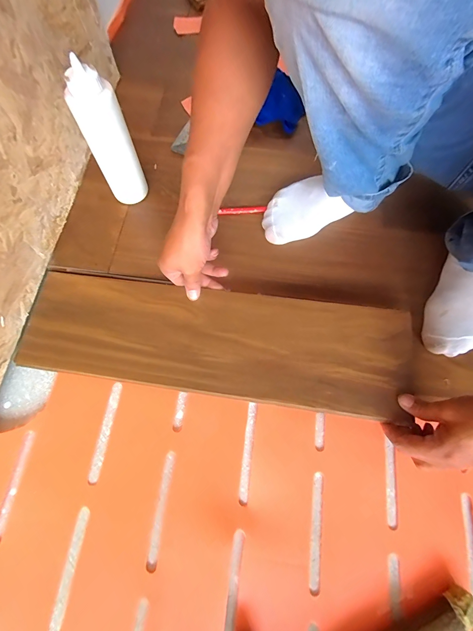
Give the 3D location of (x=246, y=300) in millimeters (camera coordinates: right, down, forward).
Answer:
(15, -22, 452)

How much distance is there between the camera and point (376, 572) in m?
0.370

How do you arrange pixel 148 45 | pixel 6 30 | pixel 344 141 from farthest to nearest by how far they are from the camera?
pixel 148 45 → pixel 6 30 → pixel 344 141

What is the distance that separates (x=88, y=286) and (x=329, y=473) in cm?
45.8

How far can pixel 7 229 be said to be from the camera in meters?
0.404

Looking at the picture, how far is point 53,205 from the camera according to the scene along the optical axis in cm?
48.6

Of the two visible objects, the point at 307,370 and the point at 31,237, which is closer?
the point at 307,370

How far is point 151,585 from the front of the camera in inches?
14.17

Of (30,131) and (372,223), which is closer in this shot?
(30,131)

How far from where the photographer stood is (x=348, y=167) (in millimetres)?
377

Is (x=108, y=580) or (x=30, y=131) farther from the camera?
(x=30, y=131)

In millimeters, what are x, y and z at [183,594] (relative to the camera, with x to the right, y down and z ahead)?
(-64, 335, 354)

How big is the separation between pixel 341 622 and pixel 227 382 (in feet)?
1.013

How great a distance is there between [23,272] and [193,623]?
0.509 m

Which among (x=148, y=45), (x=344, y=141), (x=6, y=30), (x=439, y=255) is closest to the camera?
(x=344, y=141)

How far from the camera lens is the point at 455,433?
12.32 inches

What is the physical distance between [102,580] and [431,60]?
59.0cm

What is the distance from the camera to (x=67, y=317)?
0.453 meters

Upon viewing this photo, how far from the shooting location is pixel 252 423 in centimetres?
43.1

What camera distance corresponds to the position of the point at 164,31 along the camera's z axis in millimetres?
694

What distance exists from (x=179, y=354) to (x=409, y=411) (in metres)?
0.312

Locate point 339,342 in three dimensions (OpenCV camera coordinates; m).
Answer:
(0.146, 0.038, 0.419)

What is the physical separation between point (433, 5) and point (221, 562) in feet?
1.728
